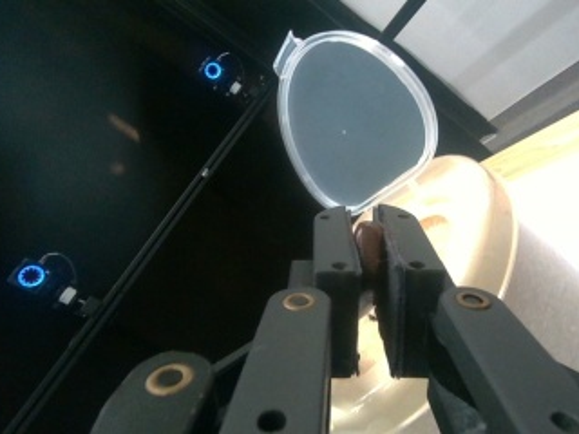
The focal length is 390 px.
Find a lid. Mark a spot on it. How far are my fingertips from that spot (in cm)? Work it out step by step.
Where the fingertips would meet: pixel (357, 239), depth ≈ 11.2 cm
Lid: pixel (357, 118), depth ≈ 28.5 cm
Forward = object depth − fingertip depth = 28.5 − 11.2 = 17.3 cm
Right of the fingertips ≈ 1.3 cm
Down from the fingertips ≈ -7.8 cm
Straight-line distance = √(forward² + right² + down²) = √(17.3² + 1.3² + (-7.8)²) = 19.0 cm
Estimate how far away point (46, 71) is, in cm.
121.6
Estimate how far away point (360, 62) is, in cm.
25.2
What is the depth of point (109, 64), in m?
1.318
